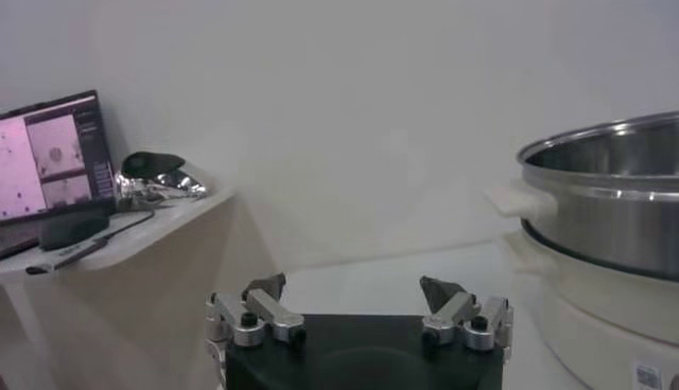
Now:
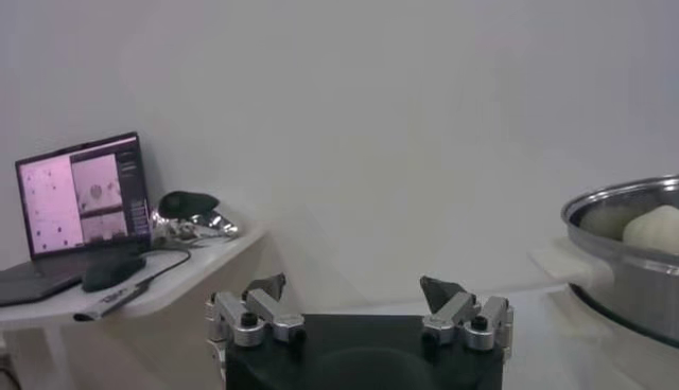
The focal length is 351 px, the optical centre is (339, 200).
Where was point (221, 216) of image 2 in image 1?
[189, 177]
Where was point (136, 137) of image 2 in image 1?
[95, 96]
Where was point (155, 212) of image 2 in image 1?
[118, 174]
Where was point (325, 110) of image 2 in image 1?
[291, 65]
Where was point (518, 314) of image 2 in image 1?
[481, 264]
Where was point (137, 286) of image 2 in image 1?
[95, 241]
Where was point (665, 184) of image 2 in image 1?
[616, 129]
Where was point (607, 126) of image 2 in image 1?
[572, 78]
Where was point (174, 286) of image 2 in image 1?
[134, 240]
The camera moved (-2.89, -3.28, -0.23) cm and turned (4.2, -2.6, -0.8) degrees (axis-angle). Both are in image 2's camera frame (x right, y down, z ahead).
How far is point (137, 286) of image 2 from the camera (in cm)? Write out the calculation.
Match in image 1: (95, 241)
Lens distortion: small
Corrected for the turn = (95, 241) rotated by (-4.2, 2.6, 0.8) degrees = (115, 262)
Shift in y = 262 - 286 = -24 px
Pixels from centre = 262 - 200 = 62 px
Depth = (focal length * move down - pixels from centre * move ahead) / shift = (351 * (-3.28) - 62 * (-0.23)) / (-24) = (-1151.28 - (-14.26)) / (-24) = -1137.02 / (-24) = 47.4 cm
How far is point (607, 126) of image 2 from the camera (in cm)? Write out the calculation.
Match in image 1: (572, 78)
Lens distortion: small
Corrected for the turn = (572, 78) rotated by (-4.2, 2.6, 0.8) degrees = (592, 106)
Shift in y = 106 - 126 = -20 px
Pixels from centre = 106 - 200 = -94 px
Depth = (focal length * move down - pixels from centre * move ahead) / shift = (351 * (-3.28) - (-94) * (-0.23)) / (-20) = (-1151.28 - 21.62) / (-20) = -1172.9 / (-20) = 58.6 cm
